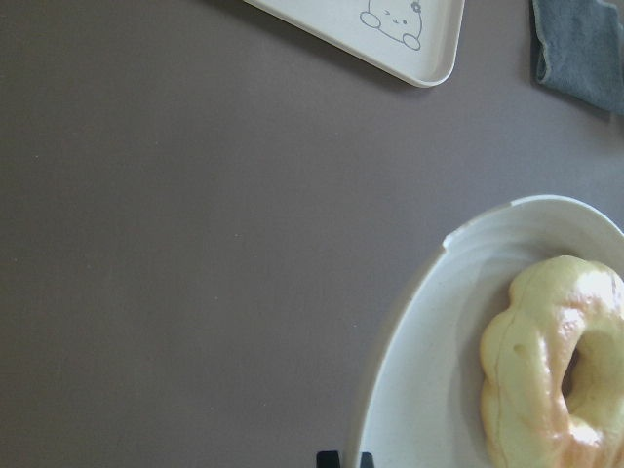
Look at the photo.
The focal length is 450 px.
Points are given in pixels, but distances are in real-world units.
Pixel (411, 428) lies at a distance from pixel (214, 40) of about 0.267 metres.
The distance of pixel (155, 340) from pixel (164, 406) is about 0.039 metres.
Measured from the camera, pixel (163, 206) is 0.282 metres away.
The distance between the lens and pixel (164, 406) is 0.271 metres.
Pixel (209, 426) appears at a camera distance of 0.281 metres.
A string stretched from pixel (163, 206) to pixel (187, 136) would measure 0.048 metres.
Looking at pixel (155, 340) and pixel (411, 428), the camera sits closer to pixel (411, 428).
